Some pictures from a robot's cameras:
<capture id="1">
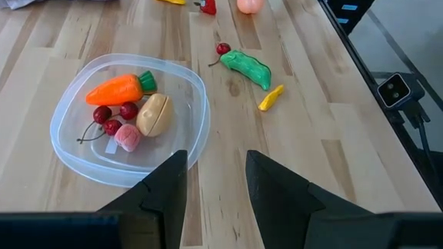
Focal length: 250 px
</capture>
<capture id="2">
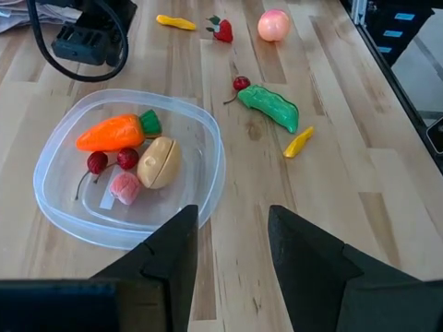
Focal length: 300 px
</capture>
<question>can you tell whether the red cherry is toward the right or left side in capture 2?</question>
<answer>Left</answer>
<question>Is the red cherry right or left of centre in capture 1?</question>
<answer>Left</answer>
